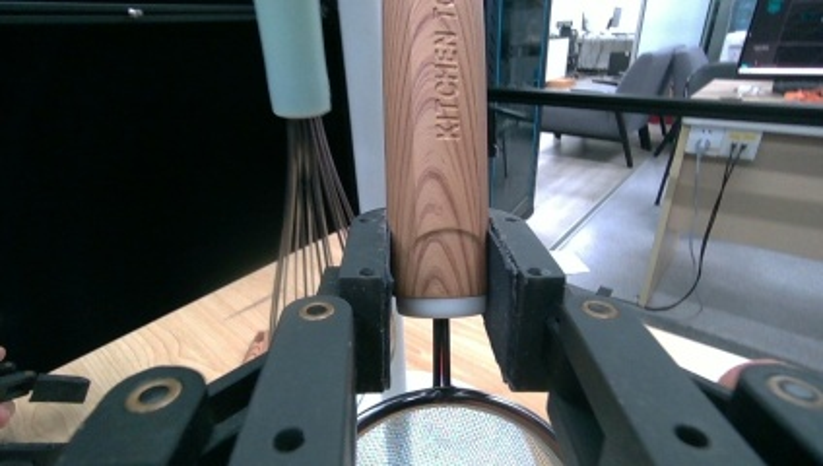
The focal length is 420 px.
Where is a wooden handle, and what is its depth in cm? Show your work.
Position in the image: (433, 28)
Edge pixels: (388, 158), (487, 157)
Apparent span = √((487 - 388)² + (158 - 157)²) = 99 px
True span ≈ 2.3 cm
Depth = focal length × true span / apparent span = 420 × 2.3 / 99 = 9.8 cm
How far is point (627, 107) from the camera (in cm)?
98.7
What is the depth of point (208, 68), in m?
1.10
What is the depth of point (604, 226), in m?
2.20
